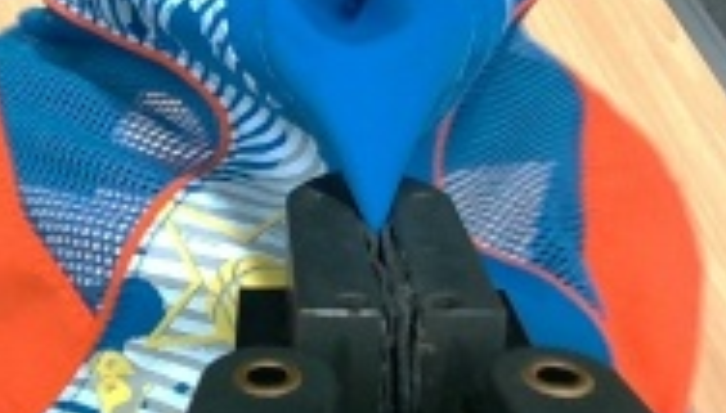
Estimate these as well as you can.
<question>what is distance between the blue fabric near column 361, row 63 and the spot at pixel column 507, row 225
A: 151 millimeters
B: 62 millimeters
C: 97 millimeters
D: 40 millimeters</question>
<answer>D: 40 millimeters</answer>
<question>How far is the blue fabric near column 361, row 63 from me, looking through this camera?
A: 61 millimeters
B: 212 millimeters
C: 33 millimeters
D: 114 millimeters</question>
<answer>D: 114 millimeters</answer>
<question>Checking: how far is the spot at pixel column 125, row 345 from the spot at pixel column 241, row 399?
A: 228 millimeters
B: 116 millimeters
C: 449 millimeters
D: 59 millimeters</question>
<answer>D: 59 millimeters</answer>
<question>Does the spot at pixel column 307, row 175 fall at a range of less than 86 millimeters from the camera?
A: No
B: Yes</question>
<answer>A: No</answer>
<question>What's the depth of the spot at pixel column 507, row 225 in this frame?
A: 78 millimeters
B: 138 millimeters
C: 25 millimeters
D: 44 millimeters</question>
<answer>B: 138 millimeters</answer>
<question>Who's farther from the camera here, the spot at pixel column 241, row 399 or the spot at pixel column 125, row 345?
A: the spot at pixel column 241, row 399
B: the spot at pixel column 125, row 345</question>
<answer>B: the spot at pixel column 125, row 345</answer>
<question>Need depth of the spot at pixel column 183, row 206 from the camera.
A: 253 millimeters
B: 131 millimeters</question>
<answer>B: 131 millimeters</answer>
<question>Estimate how far from the lens the spot at pixel column 191, row 341 is.
A: 65 millimeters
B: 36 millimeters
C: 118 millimeters
D: 20 millimeters</question>
<answer>C: 118 millimeters</answer>
